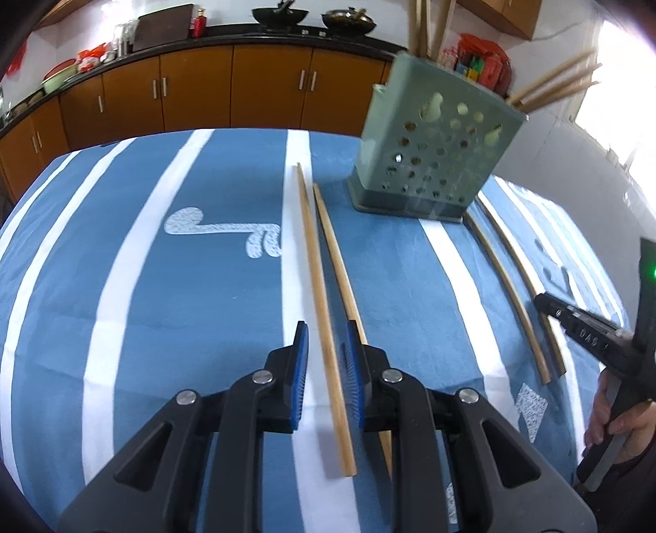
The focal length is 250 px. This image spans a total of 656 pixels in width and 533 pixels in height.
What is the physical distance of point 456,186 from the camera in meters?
0.207

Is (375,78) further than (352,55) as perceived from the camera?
Yes

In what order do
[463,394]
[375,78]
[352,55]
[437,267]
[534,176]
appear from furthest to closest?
[534,176], [375,78], [352,55], [437,267], [463,394]

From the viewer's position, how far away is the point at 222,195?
20.2 cm

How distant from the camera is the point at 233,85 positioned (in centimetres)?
92.1

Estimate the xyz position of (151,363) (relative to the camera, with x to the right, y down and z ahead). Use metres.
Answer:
(-0.098, 0.054, 0.109)

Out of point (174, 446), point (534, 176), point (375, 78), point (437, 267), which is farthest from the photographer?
point (534, 176)

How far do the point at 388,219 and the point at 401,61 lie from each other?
0.139 metres

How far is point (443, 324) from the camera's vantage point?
16.2 cm

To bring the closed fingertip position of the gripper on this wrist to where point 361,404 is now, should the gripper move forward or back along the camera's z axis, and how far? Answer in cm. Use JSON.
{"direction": "back", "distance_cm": 6.1}

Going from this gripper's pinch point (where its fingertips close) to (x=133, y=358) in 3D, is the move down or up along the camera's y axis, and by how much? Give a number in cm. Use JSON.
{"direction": "down", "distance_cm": 1.8}

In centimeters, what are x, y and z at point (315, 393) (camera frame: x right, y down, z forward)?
(-0.6, 6.6, 12.1)

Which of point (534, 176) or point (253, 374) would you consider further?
point (534, 176)

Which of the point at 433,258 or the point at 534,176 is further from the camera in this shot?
the point at 534,176

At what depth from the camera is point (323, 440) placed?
106 millimetres

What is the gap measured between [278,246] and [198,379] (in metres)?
0.105

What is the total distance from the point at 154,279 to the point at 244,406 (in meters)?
0.127

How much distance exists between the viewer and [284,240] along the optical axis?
183 millimetres

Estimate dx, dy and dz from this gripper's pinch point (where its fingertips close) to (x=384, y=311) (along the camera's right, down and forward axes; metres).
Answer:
(0.038, -0.006, 0.030)

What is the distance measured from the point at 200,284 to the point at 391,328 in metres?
0.126

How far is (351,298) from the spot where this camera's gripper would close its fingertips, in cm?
3.4

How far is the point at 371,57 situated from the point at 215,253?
130.6cm

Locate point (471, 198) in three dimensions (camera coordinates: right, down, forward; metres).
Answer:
(0.148, -0.071, 0.221)

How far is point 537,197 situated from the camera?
16.72 inches

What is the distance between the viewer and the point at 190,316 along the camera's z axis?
0.435 ft

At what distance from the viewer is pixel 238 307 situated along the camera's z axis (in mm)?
143

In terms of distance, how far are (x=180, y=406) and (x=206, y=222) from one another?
0.153m
